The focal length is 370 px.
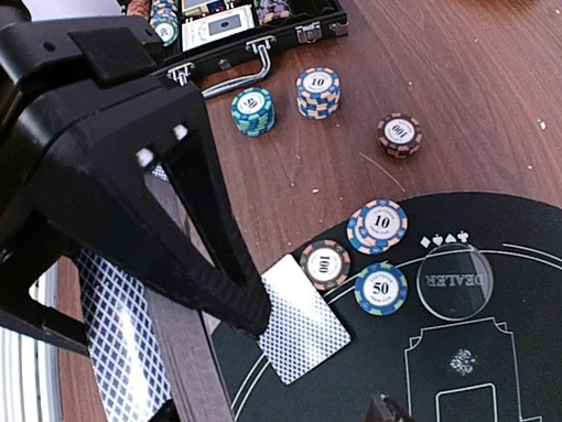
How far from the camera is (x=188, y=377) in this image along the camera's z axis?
82 mm

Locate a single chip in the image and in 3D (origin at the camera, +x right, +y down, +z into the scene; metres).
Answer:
(400, 134), at (0.105, -0.067, 0.313)

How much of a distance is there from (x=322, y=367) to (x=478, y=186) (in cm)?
19.8

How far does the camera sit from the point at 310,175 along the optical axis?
33.3 centimetres

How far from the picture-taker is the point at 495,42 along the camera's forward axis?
0.349m

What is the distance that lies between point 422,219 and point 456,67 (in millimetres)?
181

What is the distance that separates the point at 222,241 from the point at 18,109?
70 millimetres

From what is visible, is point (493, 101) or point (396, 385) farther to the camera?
point (493, 101)

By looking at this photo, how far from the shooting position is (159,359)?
9.7 centimetres

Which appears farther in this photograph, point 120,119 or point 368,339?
point 368,339

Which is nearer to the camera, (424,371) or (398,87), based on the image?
(424,371)

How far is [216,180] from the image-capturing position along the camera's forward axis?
0.375 ft

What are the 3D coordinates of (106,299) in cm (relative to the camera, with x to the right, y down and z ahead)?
(-5.8, 2.9, 11.3)

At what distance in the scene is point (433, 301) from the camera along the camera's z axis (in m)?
0.258

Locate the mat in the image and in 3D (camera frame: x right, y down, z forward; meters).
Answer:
(363,358), at (0.061, 0.109, 0.258)

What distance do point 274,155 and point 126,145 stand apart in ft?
0.918

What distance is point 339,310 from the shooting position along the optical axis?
27.7 cm

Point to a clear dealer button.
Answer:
(454, 282)

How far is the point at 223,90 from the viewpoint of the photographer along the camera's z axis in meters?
0.391

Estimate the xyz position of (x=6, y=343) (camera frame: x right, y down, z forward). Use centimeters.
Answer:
(-31.8, 15.2, 33.3)
